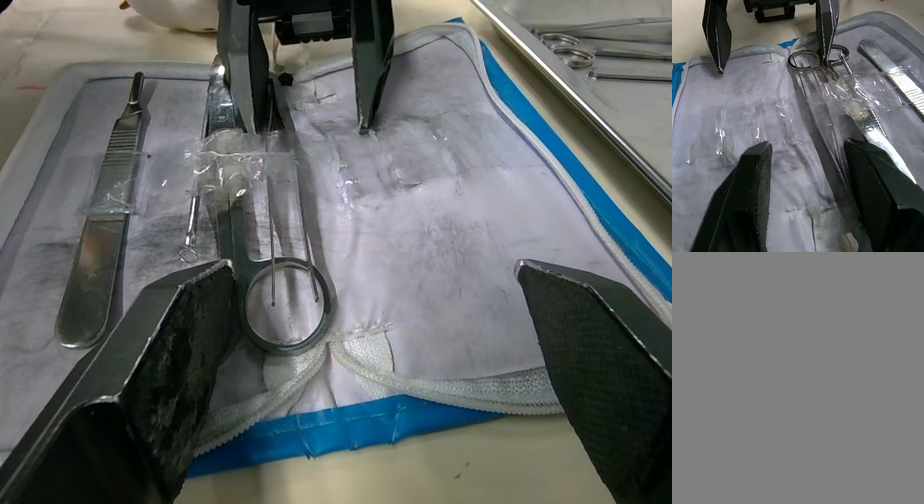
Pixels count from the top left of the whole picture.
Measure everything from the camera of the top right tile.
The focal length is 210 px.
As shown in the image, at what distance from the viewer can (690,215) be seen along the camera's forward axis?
8.7cm

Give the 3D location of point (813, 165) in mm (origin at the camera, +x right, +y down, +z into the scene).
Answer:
(7, 19, 98)

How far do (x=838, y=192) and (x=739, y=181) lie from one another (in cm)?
4.5

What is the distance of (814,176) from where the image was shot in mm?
95

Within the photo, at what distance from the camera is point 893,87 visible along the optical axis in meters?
0.119

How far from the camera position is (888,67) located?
129 mm

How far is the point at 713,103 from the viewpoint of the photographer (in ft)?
0.421

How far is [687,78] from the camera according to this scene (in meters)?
0.148

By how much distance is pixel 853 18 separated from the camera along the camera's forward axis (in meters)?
0.162

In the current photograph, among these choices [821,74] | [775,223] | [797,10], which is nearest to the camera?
[775,223]

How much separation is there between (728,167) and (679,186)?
0.079 feet

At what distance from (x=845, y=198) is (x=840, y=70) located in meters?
0.083

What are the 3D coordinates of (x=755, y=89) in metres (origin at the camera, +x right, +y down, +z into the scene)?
(-0.028, -0.023, 0.133)

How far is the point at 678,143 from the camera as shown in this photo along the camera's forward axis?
0.110 meters

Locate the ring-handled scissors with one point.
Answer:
(834, 89)

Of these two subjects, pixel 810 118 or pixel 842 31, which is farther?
pixel 842 31

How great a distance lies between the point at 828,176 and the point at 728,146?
2.07 inches

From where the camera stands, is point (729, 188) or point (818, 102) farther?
point (818, 102)
